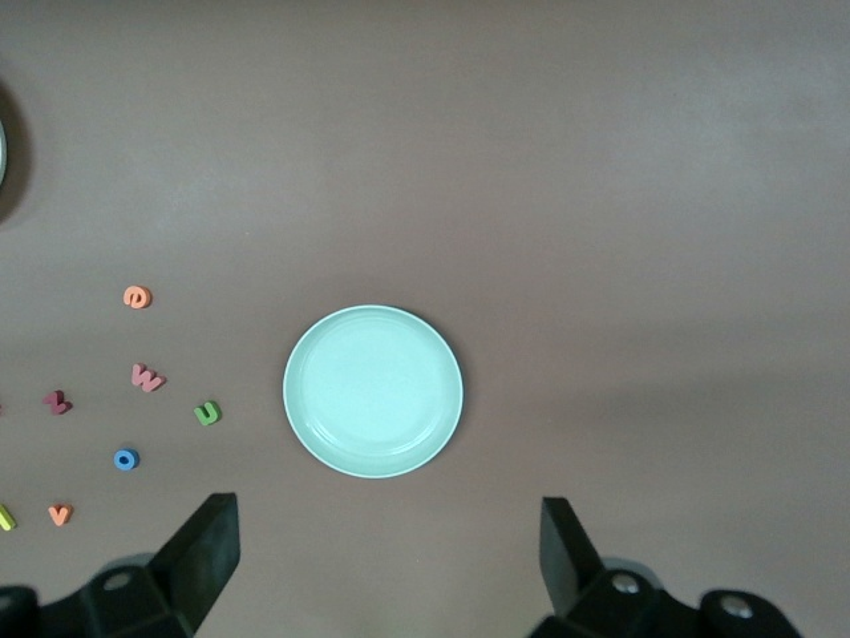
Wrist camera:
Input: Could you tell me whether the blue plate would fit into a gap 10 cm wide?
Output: No.
